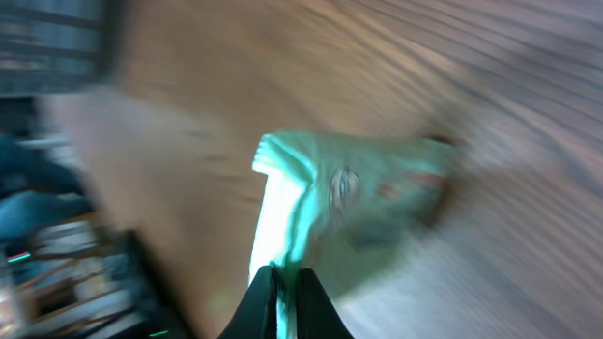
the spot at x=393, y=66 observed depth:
187 mm.
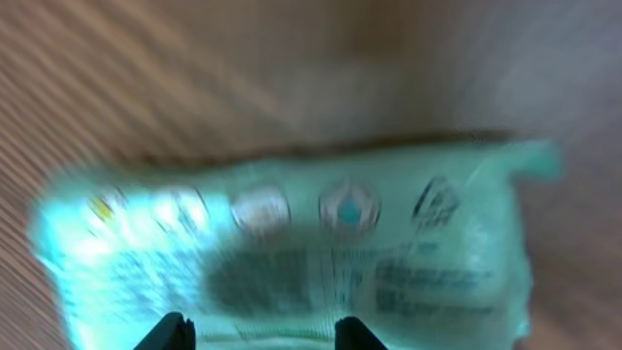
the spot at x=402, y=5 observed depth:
101 mm.
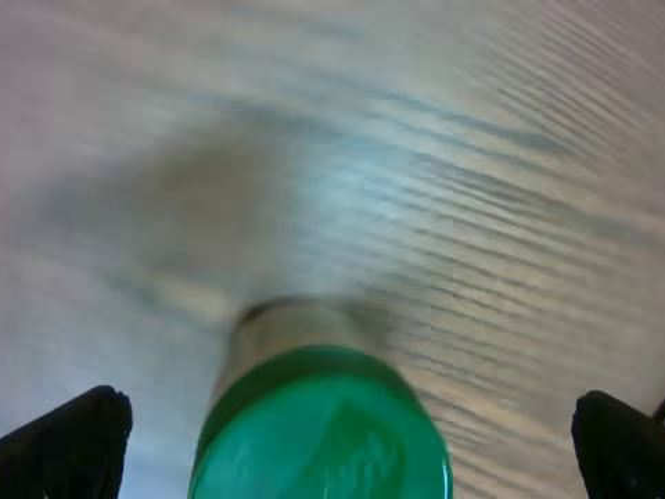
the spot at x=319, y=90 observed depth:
178 mm.
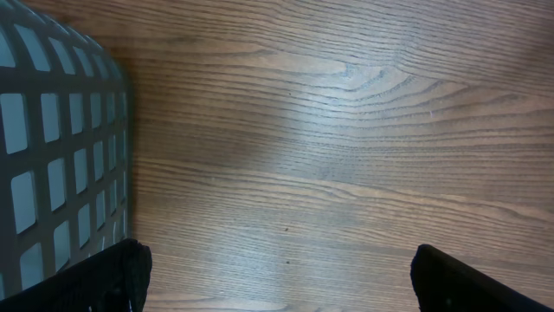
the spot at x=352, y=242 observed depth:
323 mm.
